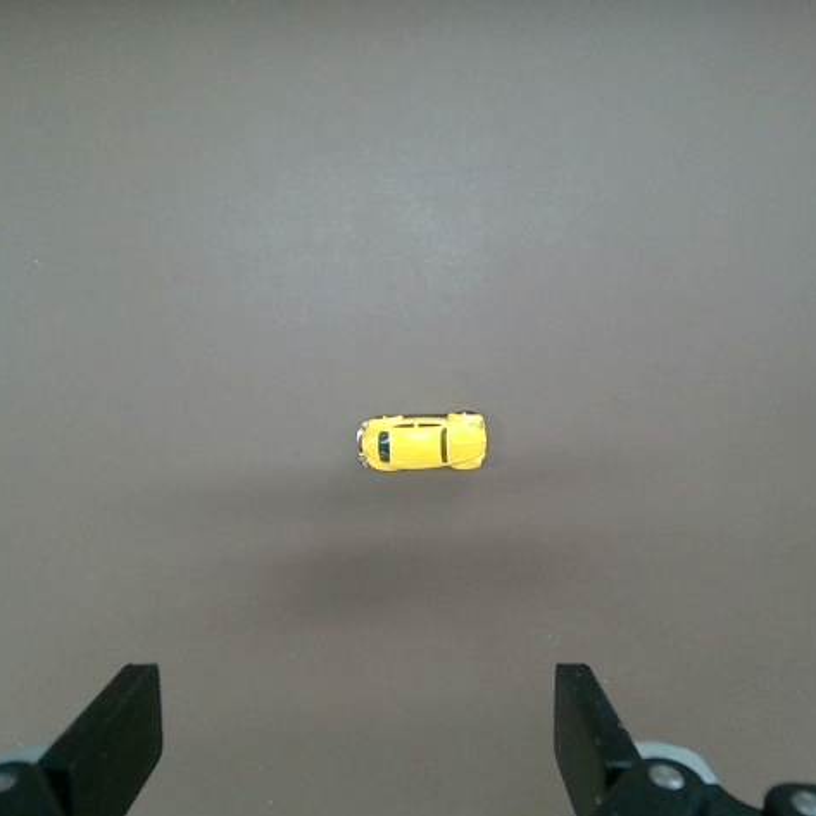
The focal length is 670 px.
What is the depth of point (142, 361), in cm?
57.9
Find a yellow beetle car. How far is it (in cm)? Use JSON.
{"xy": [394, 440], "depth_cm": 55.6}
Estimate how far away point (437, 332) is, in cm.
57.4
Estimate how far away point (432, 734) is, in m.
0.624
